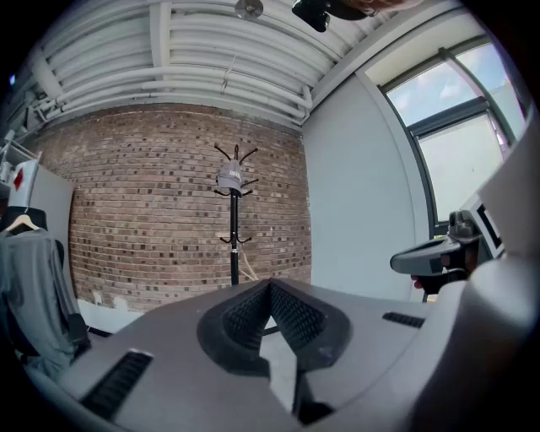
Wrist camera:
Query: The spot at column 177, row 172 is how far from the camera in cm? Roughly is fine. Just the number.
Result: 104
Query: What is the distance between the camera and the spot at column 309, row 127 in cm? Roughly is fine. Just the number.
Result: 173
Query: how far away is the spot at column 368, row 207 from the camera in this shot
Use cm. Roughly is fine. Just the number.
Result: 105
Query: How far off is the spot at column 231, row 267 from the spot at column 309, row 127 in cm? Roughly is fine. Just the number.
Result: 216
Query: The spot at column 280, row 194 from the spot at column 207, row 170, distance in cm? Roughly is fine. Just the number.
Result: 86
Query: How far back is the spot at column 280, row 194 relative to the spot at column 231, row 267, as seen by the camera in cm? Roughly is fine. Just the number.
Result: 64
